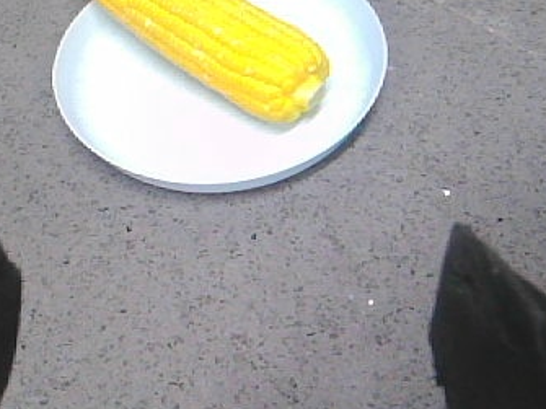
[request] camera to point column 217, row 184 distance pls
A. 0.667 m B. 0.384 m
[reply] B
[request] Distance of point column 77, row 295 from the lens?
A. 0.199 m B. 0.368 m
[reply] B
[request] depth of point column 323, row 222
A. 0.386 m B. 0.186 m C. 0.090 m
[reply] A
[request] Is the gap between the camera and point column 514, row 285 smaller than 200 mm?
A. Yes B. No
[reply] A
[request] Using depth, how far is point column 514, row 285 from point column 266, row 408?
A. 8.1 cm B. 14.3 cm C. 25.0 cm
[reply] C
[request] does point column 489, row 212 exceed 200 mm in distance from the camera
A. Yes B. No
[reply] A
